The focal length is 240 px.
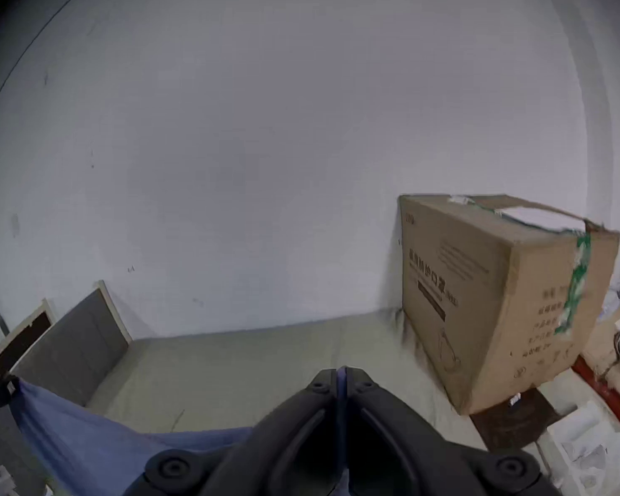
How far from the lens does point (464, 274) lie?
46.6 centimetres

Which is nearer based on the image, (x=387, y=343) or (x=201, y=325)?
(x=387, y=343)

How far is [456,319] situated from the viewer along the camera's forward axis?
0.507m

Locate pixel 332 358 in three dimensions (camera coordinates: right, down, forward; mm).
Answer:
(73, 390, 779)

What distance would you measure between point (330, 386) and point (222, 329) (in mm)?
1105

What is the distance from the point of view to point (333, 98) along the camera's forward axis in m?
0.752

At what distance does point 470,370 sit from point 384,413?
0.557m

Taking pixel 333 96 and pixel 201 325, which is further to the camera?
pixel 201 325

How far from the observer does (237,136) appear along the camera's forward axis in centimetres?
80.3

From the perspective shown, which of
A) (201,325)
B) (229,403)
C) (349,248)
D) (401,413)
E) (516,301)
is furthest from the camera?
(201,325)

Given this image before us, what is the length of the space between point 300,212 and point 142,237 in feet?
2.384

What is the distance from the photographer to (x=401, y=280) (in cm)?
97.3

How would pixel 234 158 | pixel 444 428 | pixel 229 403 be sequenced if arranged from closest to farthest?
1. pixel 444 428
2. pixel 229 403
3. pixel 234 158

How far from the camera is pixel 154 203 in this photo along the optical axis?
87.4cm

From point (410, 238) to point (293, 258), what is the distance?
0.456 metres

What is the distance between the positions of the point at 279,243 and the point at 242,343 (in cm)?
45.6

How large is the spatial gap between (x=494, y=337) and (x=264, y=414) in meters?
0.647

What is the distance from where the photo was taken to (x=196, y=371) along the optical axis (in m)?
0.804

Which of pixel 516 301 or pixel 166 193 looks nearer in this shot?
pixel 516 301

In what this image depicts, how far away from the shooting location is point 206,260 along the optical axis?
0.952 metres

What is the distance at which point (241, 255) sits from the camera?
944mm

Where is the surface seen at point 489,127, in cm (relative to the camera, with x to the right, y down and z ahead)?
(71.8, -53.6, 72.1)

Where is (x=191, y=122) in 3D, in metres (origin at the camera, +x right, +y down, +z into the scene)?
(-0.464, -0.487, 0.780)
